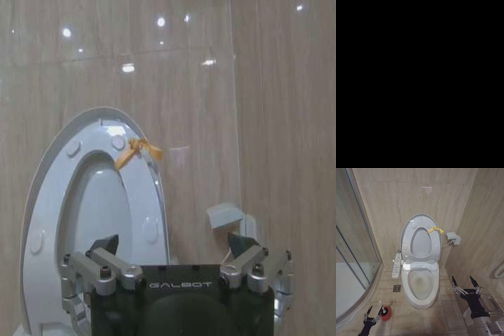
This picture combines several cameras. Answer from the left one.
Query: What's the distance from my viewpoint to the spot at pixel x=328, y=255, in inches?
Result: 17.1 in
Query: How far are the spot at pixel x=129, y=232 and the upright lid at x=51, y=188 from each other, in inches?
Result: 9.1 in
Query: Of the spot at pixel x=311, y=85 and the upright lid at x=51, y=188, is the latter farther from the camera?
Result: yes
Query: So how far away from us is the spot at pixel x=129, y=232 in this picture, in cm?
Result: 63.4 cm
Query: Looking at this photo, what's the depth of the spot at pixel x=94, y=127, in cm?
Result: 65.7 cm
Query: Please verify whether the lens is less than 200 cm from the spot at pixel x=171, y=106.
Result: yes
